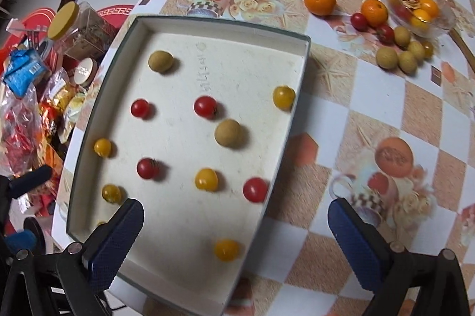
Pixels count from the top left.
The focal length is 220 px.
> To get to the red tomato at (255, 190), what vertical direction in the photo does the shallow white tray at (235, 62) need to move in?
down
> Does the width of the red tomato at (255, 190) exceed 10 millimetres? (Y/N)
Y
